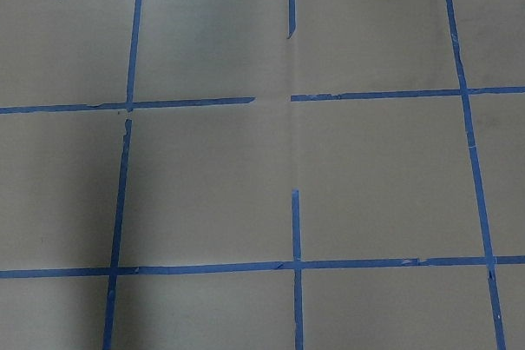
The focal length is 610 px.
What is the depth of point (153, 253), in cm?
80.1
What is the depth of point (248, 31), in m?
0.940
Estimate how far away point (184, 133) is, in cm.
86.9
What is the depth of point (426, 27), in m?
0.921
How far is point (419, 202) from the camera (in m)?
0.809
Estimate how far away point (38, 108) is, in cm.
90.2
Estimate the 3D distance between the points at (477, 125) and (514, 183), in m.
0.093
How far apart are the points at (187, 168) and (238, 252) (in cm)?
13.8
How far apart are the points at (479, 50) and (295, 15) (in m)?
0.281
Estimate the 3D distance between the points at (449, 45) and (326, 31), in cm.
18.5
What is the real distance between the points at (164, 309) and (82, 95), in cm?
34.0
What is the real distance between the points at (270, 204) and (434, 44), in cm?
34.2
